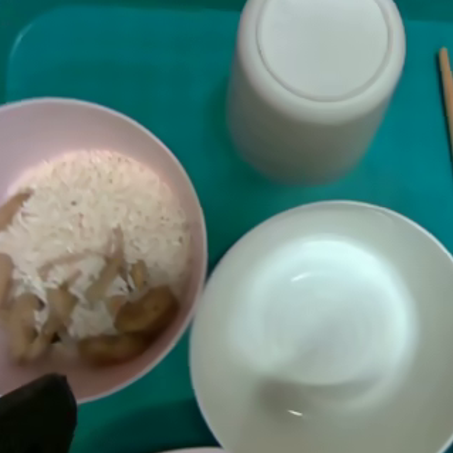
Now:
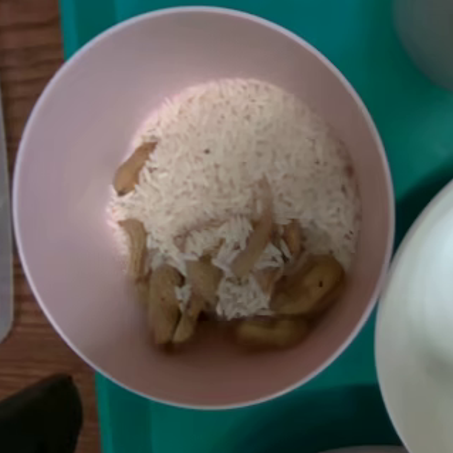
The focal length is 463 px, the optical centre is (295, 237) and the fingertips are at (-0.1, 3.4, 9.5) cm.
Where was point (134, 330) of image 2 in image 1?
out of view
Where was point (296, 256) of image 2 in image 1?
[139, 288]
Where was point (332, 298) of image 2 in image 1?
[166, 321]
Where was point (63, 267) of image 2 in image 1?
out of view
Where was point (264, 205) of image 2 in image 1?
[117, 247]
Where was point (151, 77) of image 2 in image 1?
[31, 145]
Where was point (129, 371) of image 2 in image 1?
out of view
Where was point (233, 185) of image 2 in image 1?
[93, 230]
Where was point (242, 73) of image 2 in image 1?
[107, 148]
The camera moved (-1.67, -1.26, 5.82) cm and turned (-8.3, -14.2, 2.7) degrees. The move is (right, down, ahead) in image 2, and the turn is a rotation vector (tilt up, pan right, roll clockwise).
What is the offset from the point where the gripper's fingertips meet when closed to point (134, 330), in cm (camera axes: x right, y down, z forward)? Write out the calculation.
Same point in image 1: out of view, so can't triangulate
Depth by eye ~ 16.5 cm
Right of the camera = (x - centre x) * depth / focal length = (134 - 295) * 16.5 / 463 = -5.7 cm
Down from the camera = (y - centre y) * depth / focal length = (330 - 237) * 16.5 / 463 = 3.3 cm
Offset = (right, down, depth) - fingertips = (-5.7, 3.3, 16.5) - (-0.1, 3.4, 9.5) = (-5.6, -0.1, 7.0) cm
Is that point where the fingertips would close? no
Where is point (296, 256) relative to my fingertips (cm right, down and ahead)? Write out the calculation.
Same point in image 1: (139, 288)
Lens distortion: small
With the camera's turn undone = (139, 288) rotated by (8.3, 14.2, -2.7) degrees = (261, 224)
Disparity in x = 261 - 296 = -35 px
Pixels from centre = 261 - 295 = -34 px
Depth = (focal length * move right - pixels from centre * move ahead) / disparity = (463 * (-1.67) - (-34) * 5.82) / (-35) = (-773.21 - (-197.88)) / (-35) = -575.33 / (-35) = 16.4 cm
Right of the camera = (x - centre x) * depth / focal length = (296 - 295) * 16.4 / 463 = 0.0 cm
Down from the camera = (y - centre y) * depth / focal length = (256 - 237) * 16.4 / 463 = 0.7 cm
Offset = (right, down, depth) - fingertips = (0.0, 0.7, 16.4) - (-0.1, 3.4, 9.5) = (0.1, -2.7, 6.9) cm
Is that point where the fingertips would close? no
